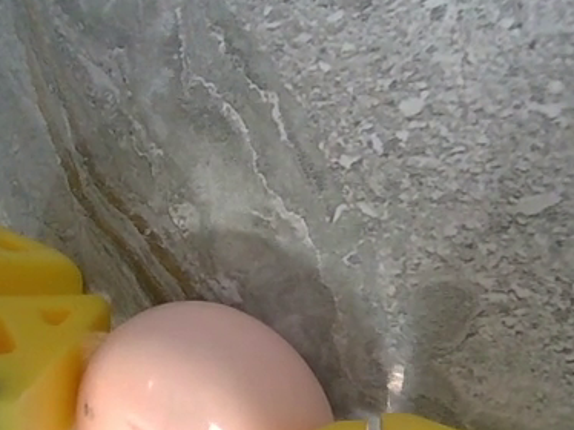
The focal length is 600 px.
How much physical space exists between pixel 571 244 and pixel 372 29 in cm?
4.3

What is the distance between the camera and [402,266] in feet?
0.31

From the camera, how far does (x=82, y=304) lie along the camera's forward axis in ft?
0.38

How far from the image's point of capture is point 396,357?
9.7 centimetres

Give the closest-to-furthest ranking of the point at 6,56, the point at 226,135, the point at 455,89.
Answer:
the point at 455,89, the point at 226,135, the point at 6,56

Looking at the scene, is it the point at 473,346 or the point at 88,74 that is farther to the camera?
the point at 88,74

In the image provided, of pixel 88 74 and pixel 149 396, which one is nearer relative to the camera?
pixel 149 396

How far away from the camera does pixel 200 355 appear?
0.10m

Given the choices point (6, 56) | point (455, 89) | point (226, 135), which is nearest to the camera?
point (455, 89)

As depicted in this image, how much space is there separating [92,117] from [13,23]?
27 mm

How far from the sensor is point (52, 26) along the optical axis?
122mm

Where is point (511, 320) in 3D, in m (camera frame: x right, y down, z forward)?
(0.033, 0.016, 0.086)

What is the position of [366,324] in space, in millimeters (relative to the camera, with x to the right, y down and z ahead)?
(13, 18, 99)

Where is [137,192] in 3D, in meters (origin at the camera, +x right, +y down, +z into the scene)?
(-0.028, -0.004, 0.119)

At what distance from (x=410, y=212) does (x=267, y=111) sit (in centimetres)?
2.9

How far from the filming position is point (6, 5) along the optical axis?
12.7 centimetres

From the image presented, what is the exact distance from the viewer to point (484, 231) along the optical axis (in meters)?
0.09

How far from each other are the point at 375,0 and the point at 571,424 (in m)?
0.07

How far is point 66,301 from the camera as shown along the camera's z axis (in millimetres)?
114

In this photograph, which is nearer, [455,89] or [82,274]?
[455,89]

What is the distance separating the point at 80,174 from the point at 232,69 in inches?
1.70

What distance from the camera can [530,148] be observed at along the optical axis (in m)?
0.08

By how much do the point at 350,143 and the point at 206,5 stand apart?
3.4 centimetres
